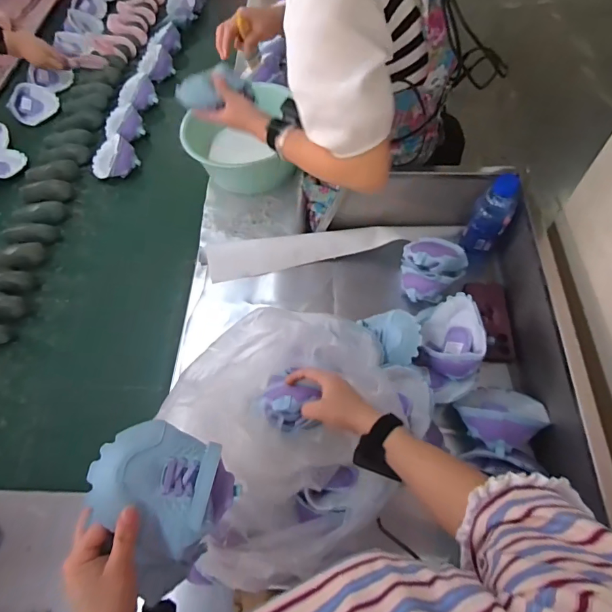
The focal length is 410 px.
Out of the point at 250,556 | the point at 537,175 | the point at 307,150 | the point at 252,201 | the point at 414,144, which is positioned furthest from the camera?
the point at 537,175

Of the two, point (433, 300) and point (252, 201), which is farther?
point (252, 201)

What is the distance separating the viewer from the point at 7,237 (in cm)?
103.6

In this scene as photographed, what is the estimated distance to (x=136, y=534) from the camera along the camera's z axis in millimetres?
396

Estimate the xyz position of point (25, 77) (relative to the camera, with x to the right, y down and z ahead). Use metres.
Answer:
(-0.988, -0.804, 1.460)

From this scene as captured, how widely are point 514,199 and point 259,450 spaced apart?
62.0 centimetres

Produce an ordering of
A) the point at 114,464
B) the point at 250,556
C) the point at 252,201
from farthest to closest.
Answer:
the point at 252,201 → the point at 250,556 → the point at 114,464

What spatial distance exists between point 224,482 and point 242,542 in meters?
0.154

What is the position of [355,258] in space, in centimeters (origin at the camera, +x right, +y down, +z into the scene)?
(10.8, -10.5, 90.7)

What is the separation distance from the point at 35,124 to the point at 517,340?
1489 millimetres

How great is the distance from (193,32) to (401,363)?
56.62 inches

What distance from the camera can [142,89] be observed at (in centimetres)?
127.4

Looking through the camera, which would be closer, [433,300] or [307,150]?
[307,150]

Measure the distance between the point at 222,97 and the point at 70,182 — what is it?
0.673m

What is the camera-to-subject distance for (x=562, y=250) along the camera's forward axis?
700 mm

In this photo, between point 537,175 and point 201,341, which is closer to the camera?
point 201,341

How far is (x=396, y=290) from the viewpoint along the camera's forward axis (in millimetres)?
898

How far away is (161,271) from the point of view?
1138 mm

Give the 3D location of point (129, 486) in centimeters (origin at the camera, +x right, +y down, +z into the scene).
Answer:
(-17.1, 17.5, 40.2)

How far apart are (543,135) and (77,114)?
2.092 meters

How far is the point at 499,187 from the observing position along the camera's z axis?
29.33 inches

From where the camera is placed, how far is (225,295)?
2.958 feet

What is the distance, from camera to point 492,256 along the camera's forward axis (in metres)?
0.896
